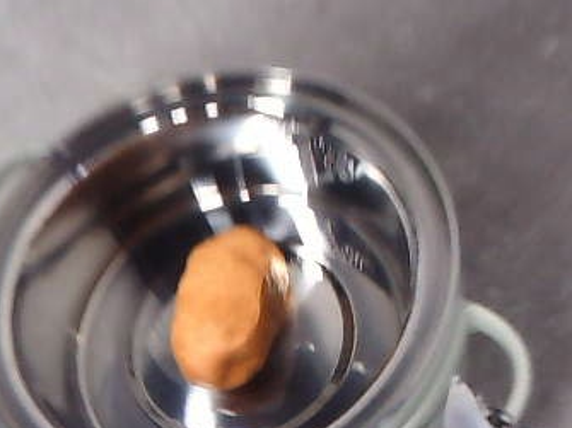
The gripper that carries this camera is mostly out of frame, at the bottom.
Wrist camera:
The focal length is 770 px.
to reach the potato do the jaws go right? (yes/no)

Yes.

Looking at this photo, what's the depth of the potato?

As far as I can tell, the potato is 0.384 meters from the camera.

